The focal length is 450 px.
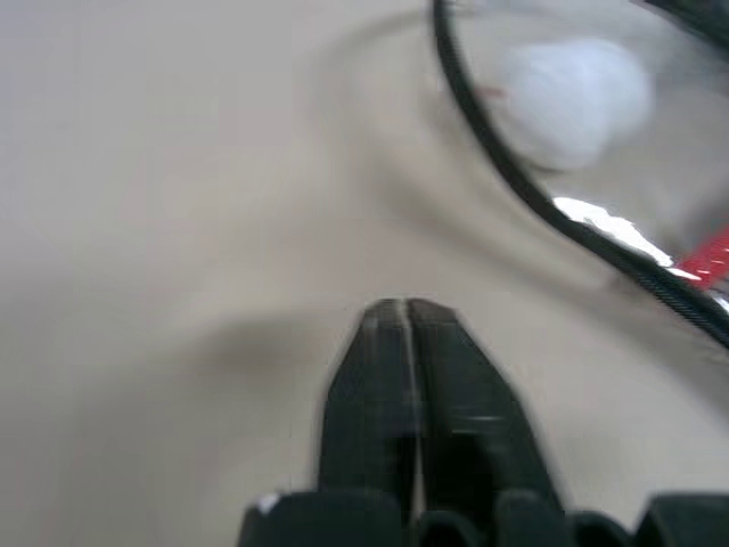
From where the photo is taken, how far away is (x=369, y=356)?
73 mm

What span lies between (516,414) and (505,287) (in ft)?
0.248

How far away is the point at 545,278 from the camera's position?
138 mm

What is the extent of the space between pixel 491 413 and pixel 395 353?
18mm

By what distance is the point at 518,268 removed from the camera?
0.139 metres

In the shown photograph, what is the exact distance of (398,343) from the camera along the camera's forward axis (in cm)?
7.5

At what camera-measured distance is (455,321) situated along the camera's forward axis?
0.267ft

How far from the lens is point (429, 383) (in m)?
0.068

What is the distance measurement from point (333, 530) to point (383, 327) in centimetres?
3.6

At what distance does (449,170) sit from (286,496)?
0.416 feet

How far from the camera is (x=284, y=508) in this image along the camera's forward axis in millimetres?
52

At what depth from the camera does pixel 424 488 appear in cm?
6.4

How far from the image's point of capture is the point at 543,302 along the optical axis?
13.3 centimetres

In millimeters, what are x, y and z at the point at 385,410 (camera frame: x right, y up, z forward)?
(3, -19, 63)

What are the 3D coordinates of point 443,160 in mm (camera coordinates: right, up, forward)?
(28, 41, 159)

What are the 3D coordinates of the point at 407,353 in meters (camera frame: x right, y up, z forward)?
(0.007, -0.013, 0.074)
